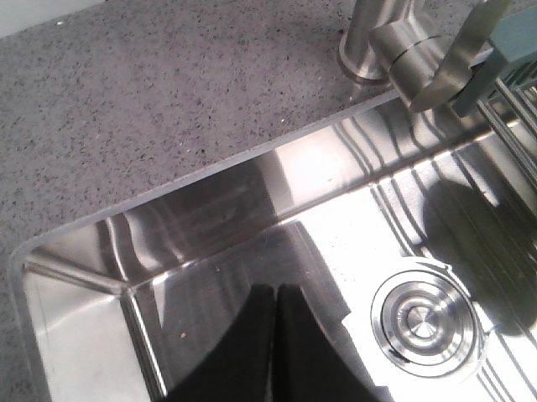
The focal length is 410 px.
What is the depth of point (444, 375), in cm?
41.5
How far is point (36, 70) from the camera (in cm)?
32.5
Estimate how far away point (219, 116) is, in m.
0.309
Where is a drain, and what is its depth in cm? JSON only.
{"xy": [424, 318], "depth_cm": 43.1}
